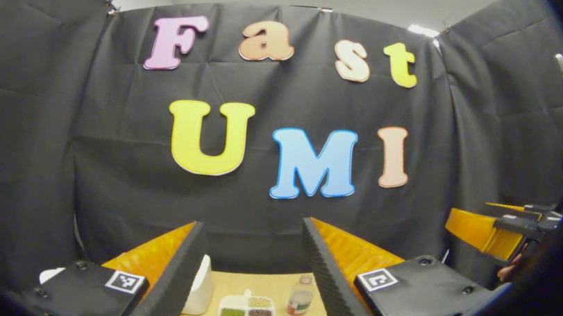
**Question:** Tell me the distance from the viewpoint to the spot at (171, 163). I need it in cm. Format: JSON
**Answer:** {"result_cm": 60.9}

**Question:** I'd like the distance from the camera to the spot at (225, 188). I need it in cm. Format: JSON
**Answer:** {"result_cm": 64.1}

**Question:** Depth-wise, the spot at (357, 149) or the spot at (335, 276): which comes first? Format: JSON
**Answer:** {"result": "spot at (335, 276)"}

**Question:** distance from camera to the spot at (259, 118)? I need it in cm. Format: JSON
**Answer:** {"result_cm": 63.5}

